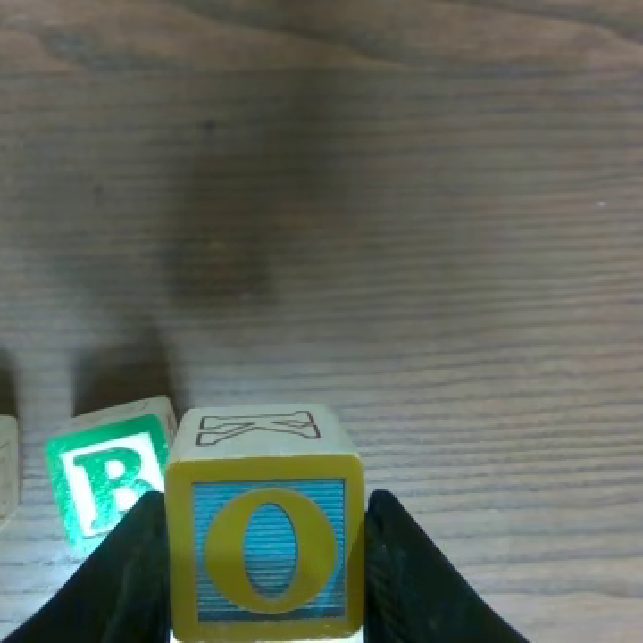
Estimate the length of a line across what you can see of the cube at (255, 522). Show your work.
Actual size ≈ 2.7 cm
Edges: (169, 526), (363, 519)
Size in the image = √((363 − 169)² + (526 − 519)²) = 194 px
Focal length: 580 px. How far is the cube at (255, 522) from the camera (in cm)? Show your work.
Distance = focal length × actual size ÷ size in the image = 580 × 2.7 ÷ 194 = 8.1 cm
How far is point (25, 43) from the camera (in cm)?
16.8
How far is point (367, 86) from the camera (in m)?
0.176
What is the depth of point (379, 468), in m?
0.179
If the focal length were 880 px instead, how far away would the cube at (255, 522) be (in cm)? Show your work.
Distance = focal length × actual size ÷ size in the image = 880 × 2.7 ÷ 194 = 12.2 cm
